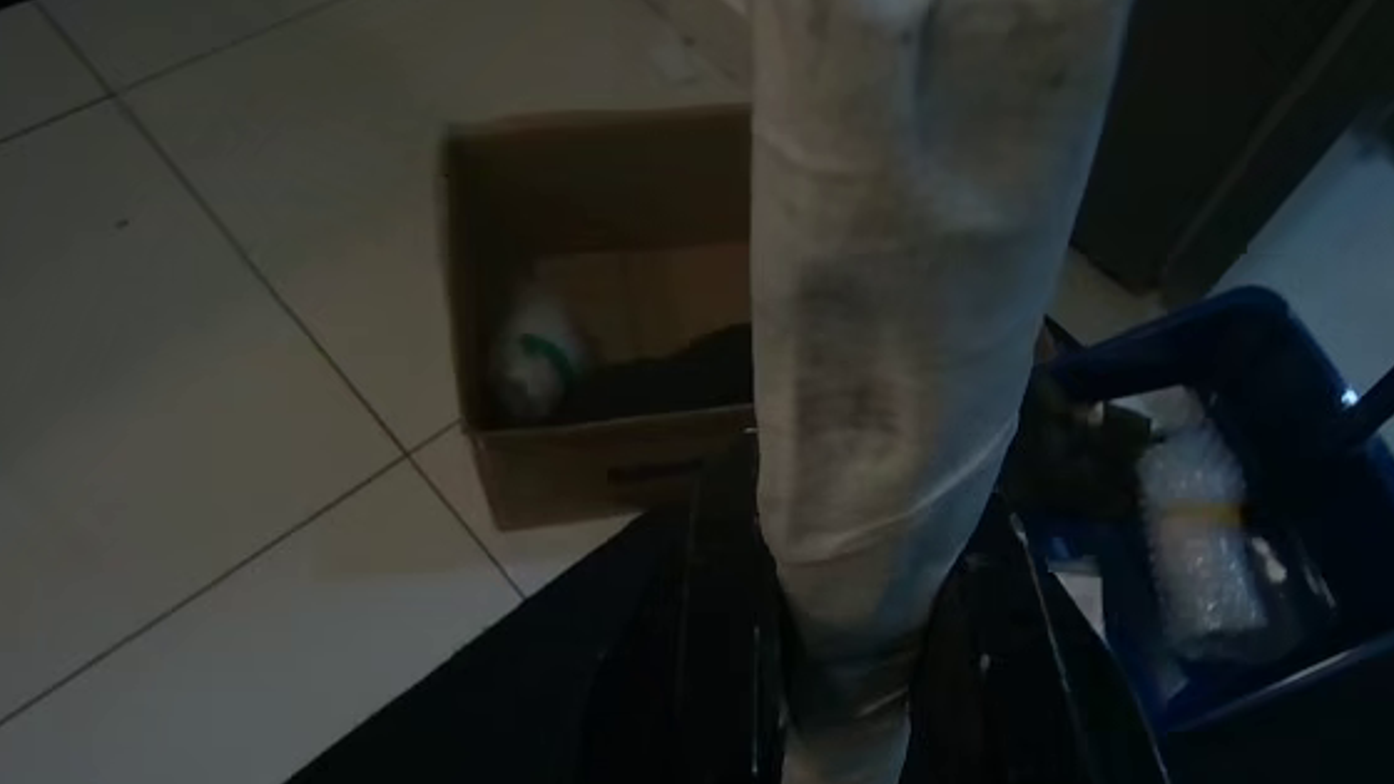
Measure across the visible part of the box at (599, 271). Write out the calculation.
Physical size ≈ 31.5 cm
Edge pixels: (592, 112), (610, 512)
Size in pixels = √((610 − 592)² + (512 − 112)²) = 400 px
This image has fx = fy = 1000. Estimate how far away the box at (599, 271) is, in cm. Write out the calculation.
Distance = focal length × physical size / size in pixels = 1000 × 31.5 / 400 = 78.8 cm
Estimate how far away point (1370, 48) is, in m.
0.667
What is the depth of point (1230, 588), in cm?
63.1
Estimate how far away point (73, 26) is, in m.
0.967
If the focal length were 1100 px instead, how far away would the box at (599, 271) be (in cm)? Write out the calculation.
Distance = focal length × physical size / size in pixels = 1100 × 31.5 / 400 = 86.6 cm
